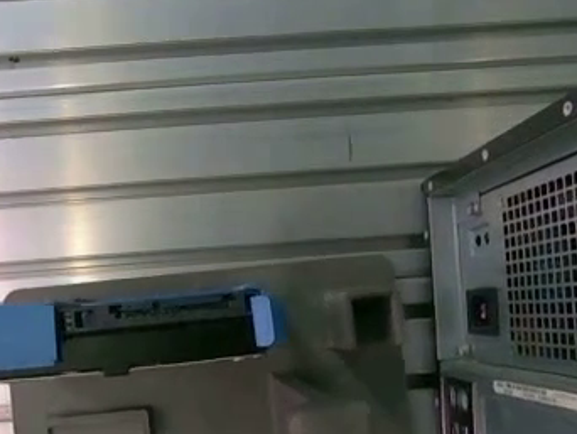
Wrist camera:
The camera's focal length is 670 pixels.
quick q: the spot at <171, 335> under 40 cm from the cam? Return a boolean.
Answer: True
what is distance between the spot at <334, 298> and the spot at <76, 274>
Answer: 14.4 cm
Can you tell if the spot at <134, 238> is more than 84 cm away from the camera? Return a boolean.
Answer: False
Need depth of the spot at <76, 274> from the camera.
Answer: 36.6 cm
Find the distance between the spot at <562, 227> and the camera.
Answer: 28.1 cm
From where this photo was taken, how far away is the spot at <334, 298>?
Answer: 35.2 cm
